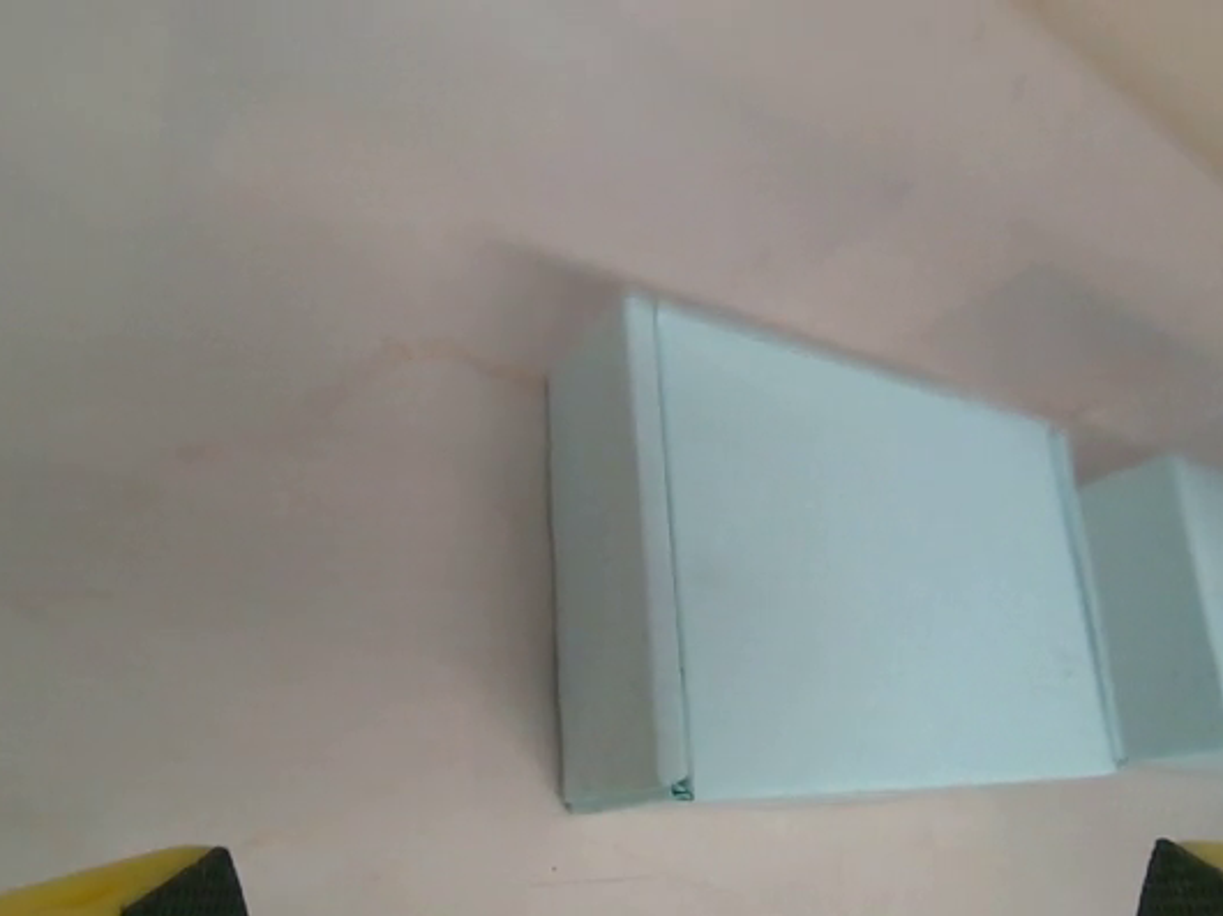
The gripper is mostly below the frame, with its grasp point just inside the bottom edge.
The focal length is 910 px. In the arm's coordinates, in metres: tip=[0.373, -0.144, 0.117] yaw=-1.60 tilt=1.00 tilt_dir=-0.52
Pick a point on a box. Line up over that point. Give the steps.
Box: pixel (822, 575)
Spot straight below the gripper: (386, 909)
Error right in the picture ≈ 0.072 m
Error up in the picture ≈ 0.066 m
Picture right, in the arm's axes = (cos(yaw), sin(yaw)) = (cos(-1.60), sin(-1.60)) = (-0.029, -1.000)
Picture up, in the arm's axes = (-sin(yaw), cos(yaw)) = (1.000, -0.029)
Move = error right × picture right + error up × picture up = 0.072 × (-0.029, -1.000) + 0.066 × (1.000, -0.029) = (0.064, -0.074) m
Goal = tip + move = (0.373, -0.144) + (0.064, -0.074) = (0.437, -0.218) m
Distance to move = √(0.064² + (-0.074)²) = 0.098 m
Lined up before the move (within 0.02 m)? 0.098 ≥ 0.02, so no
